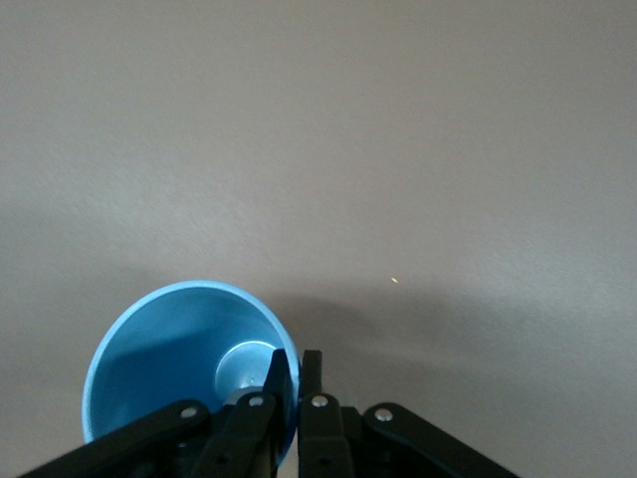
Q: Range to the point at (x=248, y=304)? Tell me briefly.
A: Seen from the camera, the point at (x=248, y=304) lies at a depth of 14.8 centimeters.
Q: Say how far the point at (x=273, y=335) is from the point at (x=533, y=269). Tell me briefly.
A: Between the point at (x=273, y=335) and the point at (x=533, y=269), the distance is 17.9 centimeters.
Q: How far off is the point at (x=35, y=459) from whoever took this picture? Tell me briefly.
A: In camera coordinates, the point at (x=35, y=459) has a depth of 23.2 centimeters.
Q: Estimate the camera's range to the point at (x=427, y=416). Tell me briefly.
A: From where the picture was taken, the point at (x=427, y=416) is about 24.6 centimeters away.
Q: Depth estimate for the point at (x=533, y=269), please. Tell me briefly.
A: From where the picture was taken, the point at (x=533, y=269) is about 25.5 centimeters away.
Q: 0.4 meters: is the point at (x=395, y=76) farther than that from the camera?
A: No.
